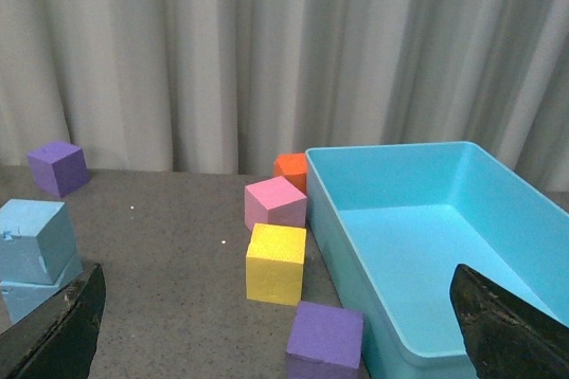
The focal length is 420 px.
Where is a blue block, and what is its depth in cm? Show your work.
Position in the image: (28, 239)
Edge pixels: (24, 281), (29, 200)
Span in pixels = √((29 - 24)² + (281 - 200)²) = 81 px
Physical span ≈ 7.8 cm
Depth = focal length · physical span / span in pixels = 420 · 7.8 / 81 = 40.4 cm
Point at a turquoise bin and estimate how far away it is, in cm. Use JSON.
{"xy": [399, 213], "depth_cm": 60.0}
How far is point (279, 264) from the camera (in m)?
0.425
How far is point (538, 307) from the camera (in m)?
0.446
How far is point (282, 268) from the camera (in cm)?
42.7
